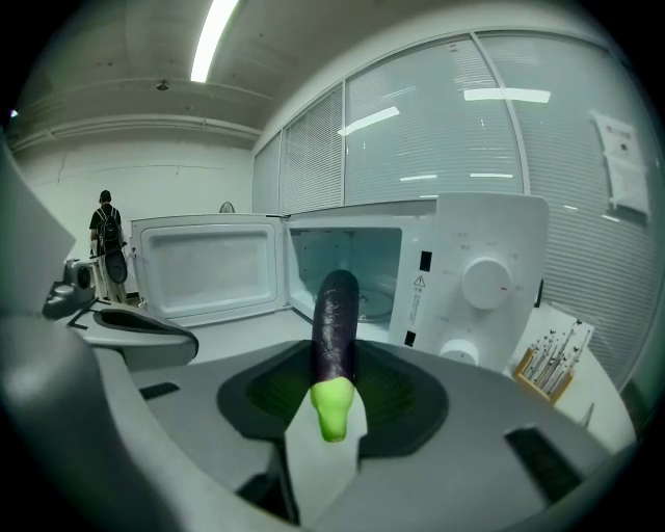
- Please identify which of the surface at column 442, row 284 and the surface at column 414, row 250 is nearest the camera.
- the surface at column 442, row 284
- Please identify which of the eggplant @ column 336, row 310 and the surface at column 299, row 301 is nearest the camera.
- the eggplant @ column 336, row 310
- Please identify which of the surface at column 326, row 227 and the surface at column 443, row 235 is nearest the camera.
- the surface at column 443, row 235
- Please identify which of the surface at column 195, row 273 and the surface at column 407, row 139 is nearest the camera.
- the surface at column 195, row 273
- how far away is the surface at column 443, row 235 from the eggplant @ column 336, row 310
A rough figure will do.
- 11 cm
